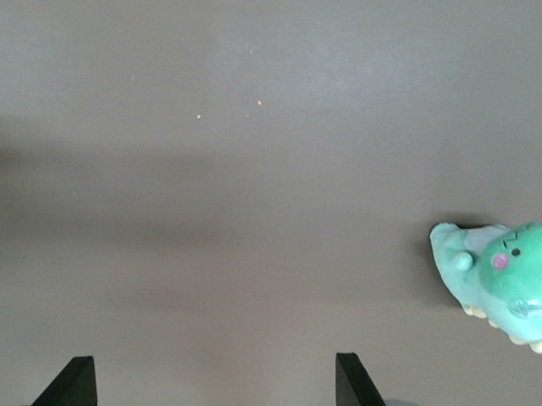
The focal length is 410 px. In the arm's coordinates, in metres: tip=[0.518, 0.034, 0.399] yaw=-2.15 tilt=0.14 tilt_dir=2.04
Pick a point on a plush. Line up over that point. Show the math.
Plush: pixel (510, 275)
Going straight down, the gripper lands at: (252, 187)
Error right in the image ≈ 0.265 m
Error up in the image ≈ -0.065 m
Image right, in the arm's axes = (cos(yaw), sin(yaw)) = (cos(-2.15), sin(-2.15)) = (-0.547, -0.837)
Image up, in the arm's axes = (-sin(yaw), cos(yaw)) = (0.837, -0.547)
Move = error right × image right + error up × image up = 0.265 × (-0.547, -0.837) + (-0.065) × (0.837, -0.547) = (-0.199, -0.186) m
Target = tip + move = (0.518, 0.034) + (-0.199, -0.186) = (0.319, -0.152) m
Length of the move = √((-0.199)² + (-0.186)²) = 0.272 m
Lined up before moving (within 0.02 m)? 0.272 ≥ 0.02, so no
